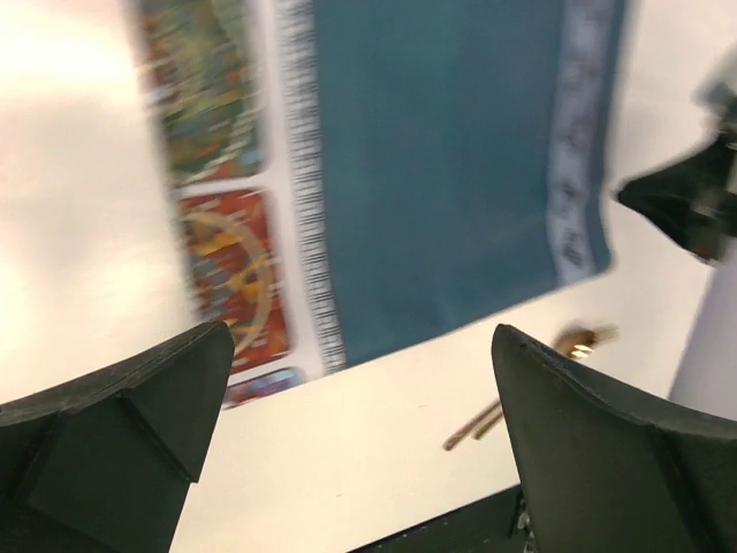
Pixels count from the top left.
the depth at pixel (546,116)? 36.3 cm
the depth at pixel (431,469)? 43.6 cm
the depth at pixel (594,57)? 37.0 cm
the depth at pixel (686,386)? 72.1 cm
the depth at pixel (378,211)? 30.4 cm
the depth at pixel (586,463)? 8.2 cm
